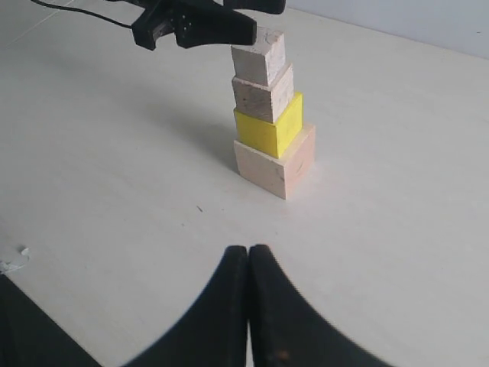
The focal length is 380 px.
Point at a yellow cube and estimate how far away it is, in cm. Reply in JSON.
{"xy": [269, 138], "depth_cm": 44.3}
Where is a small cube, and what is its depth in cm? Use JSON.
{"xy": [258, 63], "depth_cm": 36.8}
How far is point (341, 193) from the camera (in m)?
0.517
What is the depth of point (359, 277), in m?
0.446
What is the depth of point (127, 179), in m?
0.578
